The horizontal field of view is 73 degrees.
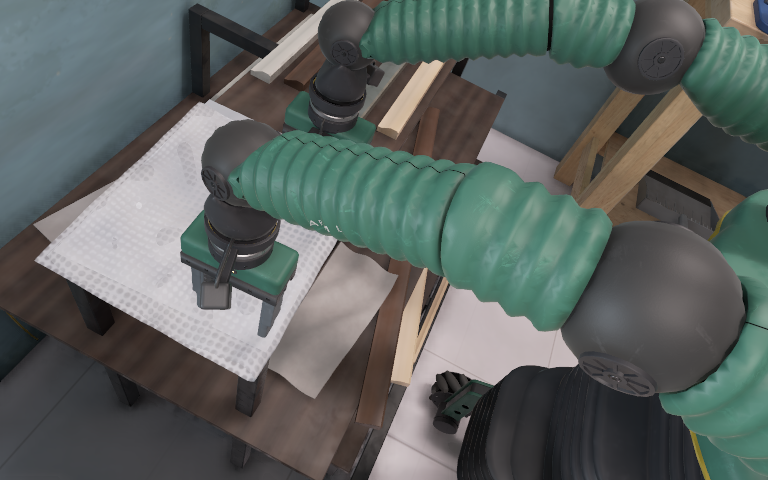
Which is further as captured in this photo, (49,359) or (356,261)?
(49,359)

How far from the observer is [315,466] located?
31.91 inches

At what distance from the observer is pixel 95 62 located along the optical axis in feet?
2.951

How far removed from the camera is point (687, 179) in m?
1.715

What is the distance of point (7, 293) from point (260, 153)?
2.326 feet

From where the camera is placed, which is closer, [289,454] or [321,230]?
[321,230]

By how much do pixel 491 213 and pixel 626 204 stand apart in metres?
1.447

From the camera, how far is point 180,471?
1077 mm

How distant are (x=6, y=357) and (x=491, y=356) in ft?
3.701

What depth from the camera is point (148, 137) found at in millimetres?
1099

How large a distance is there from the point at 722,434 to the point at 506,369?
118.4 cm

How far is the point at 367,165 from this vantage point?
33.3 cm

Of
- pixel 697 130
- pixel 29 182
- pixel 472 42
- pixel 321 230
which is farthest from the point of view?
pixel 697 130

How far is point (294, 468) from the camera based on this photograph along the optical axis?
802mm

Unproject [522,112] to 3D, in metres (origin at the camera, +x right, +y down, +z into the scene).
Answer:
(0.509, -0.468, 1.913)

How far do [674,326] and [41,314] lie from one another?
2.985 ft

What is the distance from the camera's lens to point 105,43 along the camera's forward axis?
90.0cm

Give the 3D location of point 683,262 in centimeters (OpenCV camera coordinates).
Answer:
(14.4, 1.1, 25.1)

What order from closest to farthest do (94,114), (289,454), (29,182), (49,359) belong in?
(289,454), (29,182), (94,114), (49,359)

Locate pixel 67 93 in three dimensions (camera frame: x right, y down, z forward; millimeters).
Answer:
(-531, -246, 874)

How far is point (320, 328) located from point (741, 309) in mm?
750

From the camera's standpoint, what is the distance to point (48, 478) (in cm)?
101.3

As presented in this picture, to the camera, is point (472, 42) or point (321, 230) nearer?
point (321, 230)
